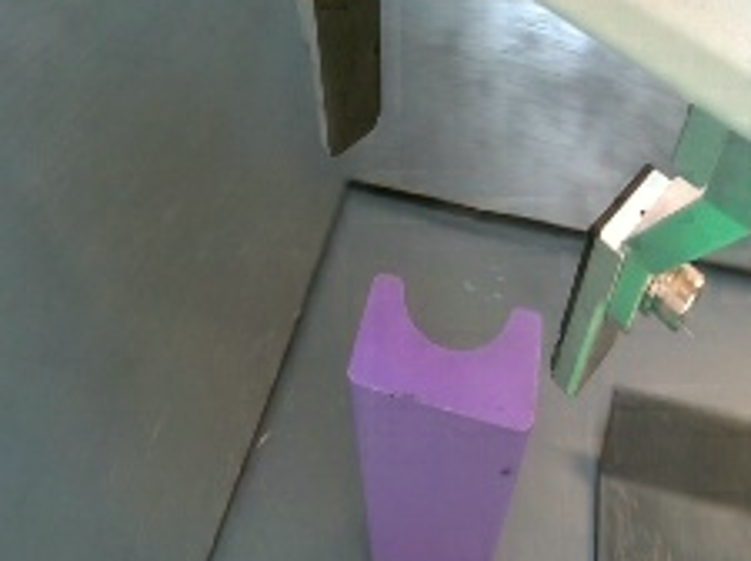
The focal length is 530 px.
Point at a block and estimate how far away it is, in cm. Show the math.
Location: (442, 432)
Edge pixels: (355, 424), (520, 466)
Size in the image = sqrt((520 - 355)^2 + (466 - 424)^2) = 170 px
Actual size ≈ 5.7 cm
Depth = focal length * actual size / size in the image = 530 * 5.7 / 170 = 17.8 cm
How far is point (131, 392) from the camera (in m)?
0.266
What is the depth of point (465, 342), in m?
0.358
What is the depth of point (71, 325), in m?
0.251
